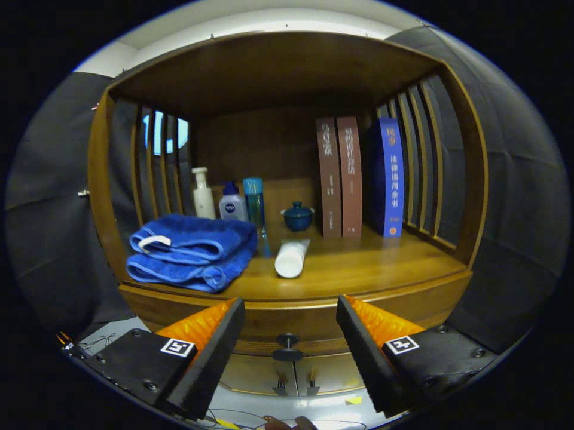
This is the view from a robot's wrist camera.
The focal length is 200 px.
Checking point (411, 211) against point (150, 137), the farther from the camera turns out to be point (411, 211).
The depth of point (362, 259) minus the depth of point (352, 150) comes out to -67 millimeters.
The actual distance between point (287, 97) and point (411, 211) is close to 416 millimeters.
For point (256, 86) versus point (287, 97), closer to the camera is point (256, 86).
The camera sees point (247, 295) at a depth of 203 millimeters.
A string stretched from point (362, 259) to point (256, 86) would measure 421 millimeters.
